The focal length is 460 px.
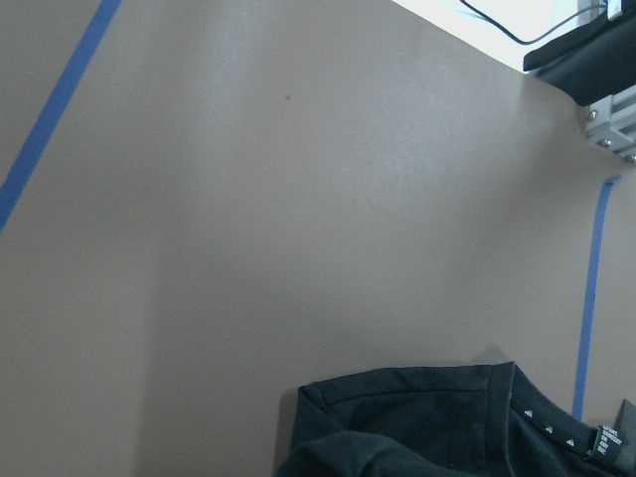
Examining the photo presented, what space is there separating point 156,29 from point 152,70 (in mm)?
28

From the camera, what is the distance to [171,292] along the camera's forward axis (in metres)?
0.261

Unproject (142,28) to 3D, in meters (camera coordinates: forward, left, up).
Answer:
(0.284, 0.108, 0.131)

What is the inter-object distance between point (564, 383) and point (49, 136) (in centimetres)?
37.9

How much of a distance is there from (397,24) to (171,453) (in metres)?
0.328

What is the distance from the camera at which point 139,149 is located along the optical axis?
27.0 centimetres

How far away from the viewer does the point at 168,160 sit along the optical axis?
0.274 m

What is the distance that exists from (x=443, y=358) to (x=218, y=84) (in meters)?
0.232

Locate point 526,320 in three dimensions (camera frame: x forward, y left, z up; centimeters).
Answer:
(34.1, -15.3, -5.8)

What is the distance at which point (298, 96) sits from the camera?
312 mm

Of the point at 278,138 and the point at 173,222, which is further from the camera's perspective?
the point at 278,138

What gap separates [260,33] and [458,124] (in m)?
0.160

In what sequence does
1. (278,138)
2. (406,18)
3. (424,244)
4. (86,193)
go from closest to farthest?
(86,193) → (278,138) → (424,244) → (406,18)

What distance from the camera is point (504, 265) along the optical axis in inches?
13.51

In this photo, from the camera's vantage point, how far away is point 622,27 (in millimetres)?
355

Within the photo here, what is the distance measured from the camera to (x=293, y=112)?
0.308m

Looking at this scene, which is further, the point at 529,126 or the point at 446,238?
the point at 529,126

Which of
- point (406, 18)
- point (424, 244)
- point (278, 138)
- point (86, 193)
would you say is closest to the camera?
point (86, 193)

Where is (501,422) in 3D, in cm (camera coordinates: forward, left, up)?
(30.9, -12.2, -12.2)

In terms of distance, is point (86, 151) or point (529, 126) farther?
point (529, 126)

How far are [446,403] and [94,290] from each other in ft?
0.738

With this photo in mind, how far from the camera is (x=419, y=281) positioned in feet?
1.038

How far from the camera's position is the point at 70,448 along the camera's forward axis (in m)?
0.231
